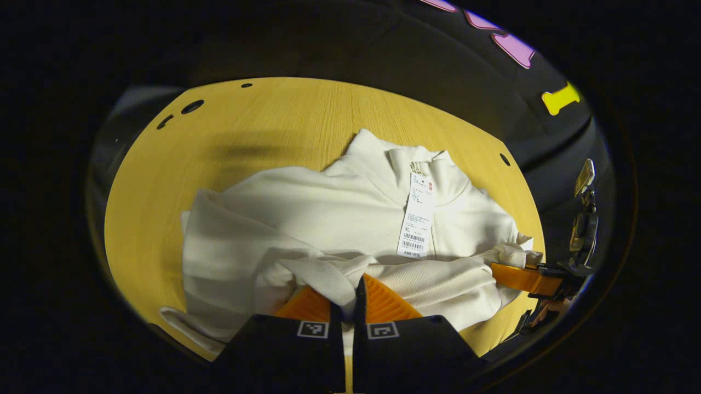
i need the depth for point x=378, y=202
a. 305 millimetres
b. 199 millimetres
Answer: b. 199 millimetres
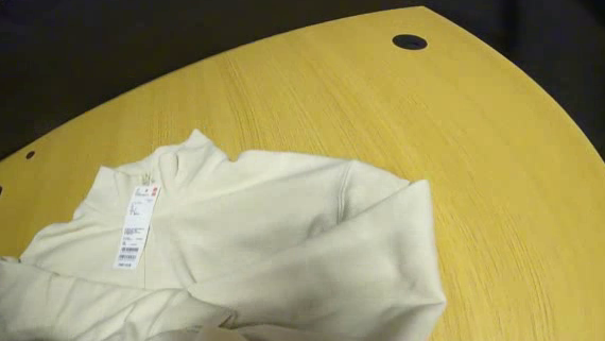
i need the depth for point x=281, y=117
a. 203 millimetres
b. 965 millimetres
c. 443 millimetres
Answer: c. 443 millimetres
